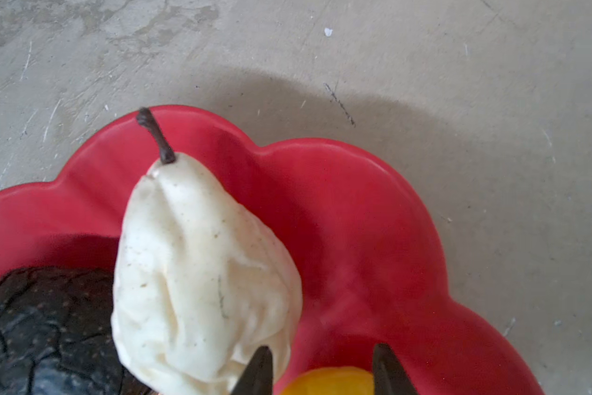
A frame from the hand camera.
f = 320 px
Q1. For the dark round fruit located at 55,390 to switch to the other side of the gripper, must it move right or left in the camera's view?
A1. Right

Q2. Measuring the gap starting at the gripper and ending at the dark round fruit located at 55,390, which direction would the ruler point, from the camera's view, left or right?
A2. Left

